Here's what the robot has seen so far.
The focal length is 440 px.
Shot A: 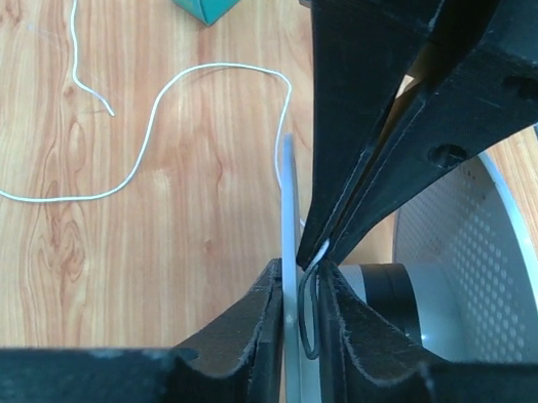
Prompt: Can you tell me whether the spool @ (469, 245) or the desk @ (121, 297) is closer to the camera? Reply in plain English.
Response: Of the spool @ (469, 245) and the desk @ (121, 297), the one in front from the camera's view is the spool.

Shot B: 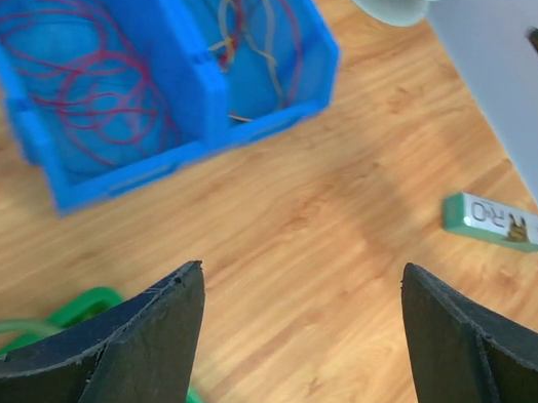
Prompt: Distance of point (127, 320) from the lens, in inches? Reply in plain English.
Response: From the lens, point (127, 320) is about 3.7 inches away.

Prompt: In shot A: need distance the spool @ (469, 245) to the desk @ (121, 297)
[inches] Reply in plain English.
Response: From the spool @ (469, 245) to the desk @ (121, 297) it is 9.6 inches.

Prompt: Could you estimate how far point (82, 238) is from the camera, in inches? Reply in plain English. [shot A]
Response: From where the picture was taken, point (82, 238) is about 13.2 inches away.

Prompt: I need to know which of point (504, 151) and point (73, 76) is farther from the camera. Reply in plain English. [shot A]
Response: Of the pair point (504, 151) and point (73, 76), the one farther out is point (73, 76).

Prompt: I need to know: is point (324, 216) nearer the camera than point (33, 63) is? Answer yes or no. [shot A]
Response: Yes

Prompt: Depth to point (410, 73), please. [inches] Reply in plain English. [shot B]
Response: In camera coordinates, point (410, 73) has a depth of 26.5 inches.

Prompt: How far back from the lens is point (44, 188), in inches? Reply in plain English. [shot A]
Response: The distance between the lens and point (44, 188) is 14.0 inches.

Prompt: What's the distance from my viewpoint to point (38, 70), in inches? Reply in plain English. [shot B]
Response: Judging by eye, point (38, 70) is 17.7 inches from the camera.

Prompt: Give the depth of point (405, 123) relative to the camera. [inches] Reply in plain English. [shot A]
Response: Looking through the camera, point (405, 123) is about 4.0 inches away.

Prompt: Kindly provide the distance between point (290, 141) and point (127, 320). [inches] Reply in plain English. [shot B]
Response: Measured point to point, point (290, 141) and point (127, 320) are 18.4 inches apart.

